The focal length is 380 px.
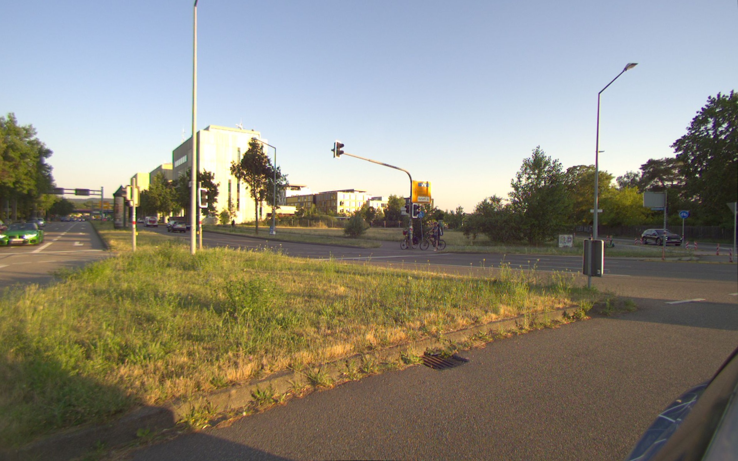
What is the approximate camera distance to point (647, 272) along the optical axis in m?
13.3

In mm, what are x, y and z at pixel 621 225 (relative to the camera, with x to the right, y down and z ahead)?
(46003, -149, 68089)

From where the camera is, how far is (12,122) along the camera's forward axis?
152 feet

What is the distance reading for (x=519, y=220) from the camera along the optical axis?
1233 inches

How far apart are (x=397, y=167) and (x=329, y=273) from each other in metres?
17.1

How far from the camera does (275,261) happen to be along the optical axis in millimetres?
12431

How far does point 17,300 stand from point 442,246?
25412mm

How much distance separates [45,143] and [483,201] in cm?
5427

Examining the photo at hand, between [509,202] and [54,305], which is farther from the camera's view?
[509,202]

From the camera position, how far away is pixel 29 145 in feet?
155

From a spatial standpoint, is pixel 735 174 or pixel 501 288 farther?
pixel 735 174

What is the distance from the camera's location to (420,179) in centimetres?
2640

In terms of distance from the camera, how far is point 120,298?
248 inches

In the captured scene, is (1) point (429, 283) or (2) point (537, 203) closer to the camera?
(1) point (429, 283)

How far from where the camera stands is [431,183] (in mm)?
27068

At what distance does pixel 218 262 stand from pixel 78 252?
1251cm

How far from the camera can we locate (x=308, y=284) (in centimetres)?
821

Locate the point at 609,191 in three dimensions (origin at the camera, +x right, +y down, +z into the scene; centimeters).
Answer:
(4432, -591, 6879)

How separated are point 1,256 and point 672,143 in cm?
7541

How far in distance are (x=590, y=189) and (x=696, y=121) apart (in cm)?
2484

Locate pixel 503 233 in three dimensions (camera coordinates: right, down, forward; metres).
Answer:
(11.68, 0.59, 31.96)

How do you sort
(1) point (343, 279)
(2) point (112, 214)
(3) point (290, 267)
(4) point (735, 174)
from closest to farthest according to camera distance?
(1) point (343, 279) < (3) point (290, 267) < (2) point (112, 214) < (4) point (735, 174)

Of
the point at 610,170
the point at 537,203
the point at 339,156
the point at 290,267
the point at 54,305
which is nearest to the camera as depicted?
the point at 54,305
